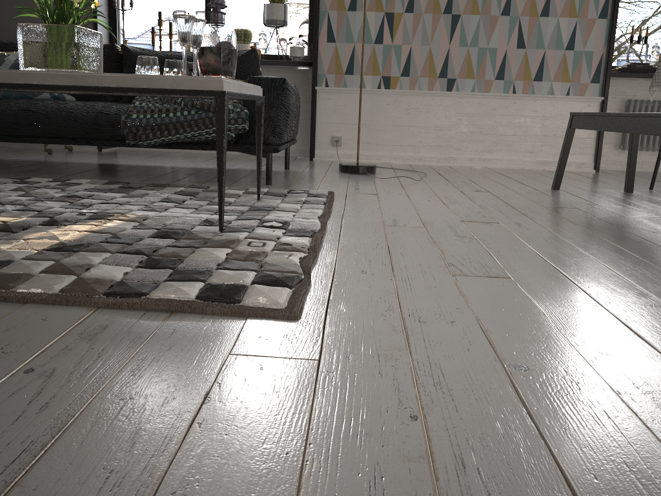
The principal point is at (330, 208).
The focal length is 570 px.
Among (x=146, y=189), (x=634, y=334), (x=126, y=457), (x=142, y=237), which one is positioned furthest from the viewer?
(x=146, y=189)

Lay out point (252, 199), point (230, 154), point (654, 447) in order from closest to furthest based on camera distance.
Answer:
point (654, 447) < point (252, 199) < point (230, 154)

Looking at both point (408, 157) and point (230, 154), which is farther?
point (230, 154)

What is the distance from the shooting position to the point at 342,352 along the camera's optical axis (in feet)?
3.30

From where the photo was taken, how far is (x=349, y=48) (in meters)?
4.58

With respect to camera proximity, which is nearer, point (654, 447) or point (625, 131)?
point (654, 447)

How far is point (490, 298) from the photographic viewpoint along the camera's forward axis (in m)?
1.34

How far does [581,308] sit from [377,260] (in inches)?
21.9

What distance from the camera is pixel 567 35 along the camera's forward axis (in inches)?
176

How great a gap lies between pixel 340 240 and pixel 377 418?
3.58 feet

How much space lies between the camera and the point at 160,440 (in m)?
0.73

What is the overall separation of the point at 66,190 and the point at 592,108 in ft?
12.8

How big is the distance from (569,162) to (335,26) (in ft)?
7.13

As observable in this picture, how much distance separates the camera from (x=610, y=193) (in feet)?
10.9

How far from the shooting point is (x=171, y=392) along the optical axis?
2.77ft

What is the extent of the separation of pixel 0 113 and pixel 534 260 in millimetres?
2856

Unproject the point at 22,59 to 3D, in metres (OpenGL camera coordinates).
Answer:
(-1.10, 0.54, -2.05)

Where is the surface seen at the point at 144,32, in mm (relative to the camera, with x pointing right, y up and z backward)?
(-11406, 10795, -34980)

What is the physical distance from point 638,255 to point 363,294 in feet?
3.38

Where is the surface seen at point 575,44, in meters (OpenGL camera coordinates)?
(1.93, 1.29, -4.49)

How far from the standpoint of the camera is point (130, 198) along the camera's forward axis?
245 cm

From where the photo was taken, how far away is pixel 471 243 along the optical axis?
6.23ft
